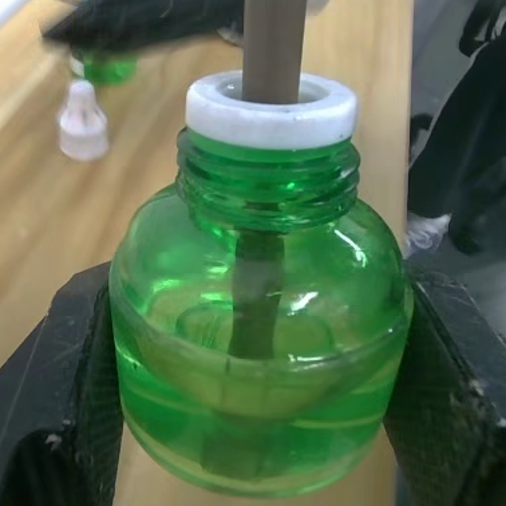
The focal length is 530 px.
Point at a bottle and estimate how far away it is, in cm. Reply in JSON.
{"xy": [261, 293], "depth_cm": 6.6}
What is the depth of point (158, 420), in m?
0.074
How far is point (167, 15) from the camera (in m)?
0.188
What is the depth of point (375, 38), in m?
0.424
